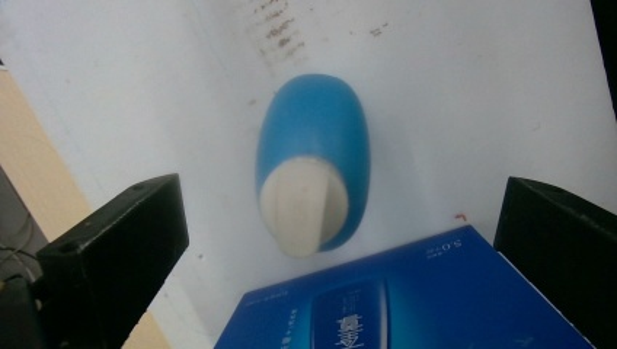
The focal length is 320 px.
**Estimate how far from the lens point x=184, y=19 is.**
28.2cm

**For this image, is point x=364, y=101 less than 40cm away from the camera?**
yes

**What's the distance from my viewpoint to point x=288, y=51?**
28.2cm

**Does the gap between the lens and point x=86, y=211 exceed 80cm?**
no

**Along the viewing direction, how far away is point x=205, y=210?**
32.6cm

